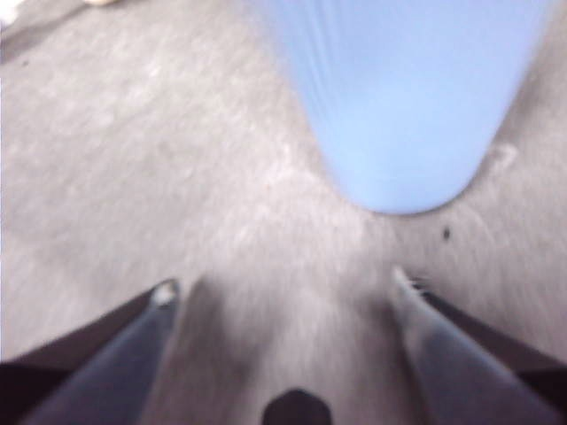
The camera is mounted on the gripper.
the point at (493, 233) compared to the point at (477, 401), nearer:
the point at (477, 401)
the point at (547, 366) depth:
8.0 centimeters
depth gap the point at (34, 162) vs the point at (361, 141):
6.3 centimeters
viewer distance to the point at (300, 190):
15.7 centimeters
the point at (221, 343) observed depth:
13.0 centimeters
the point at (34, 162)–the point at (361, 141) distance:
14.2 centimeters
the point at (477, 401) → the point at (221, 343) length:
7.6 centimeters
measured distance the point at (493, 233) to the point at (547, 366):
7.1 centimeters
